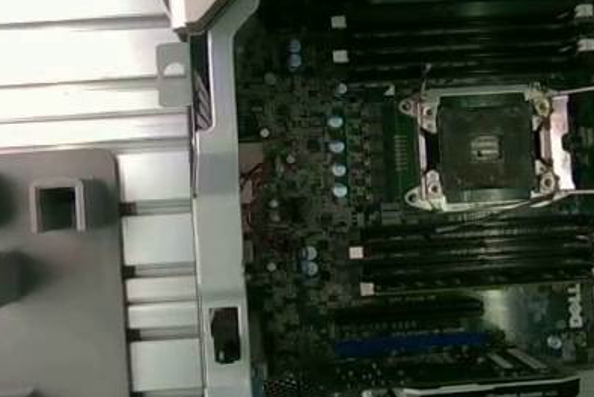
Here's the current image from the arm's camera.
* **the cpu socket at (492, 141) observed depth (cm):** 36.2
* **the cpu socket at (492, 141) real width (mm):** 84
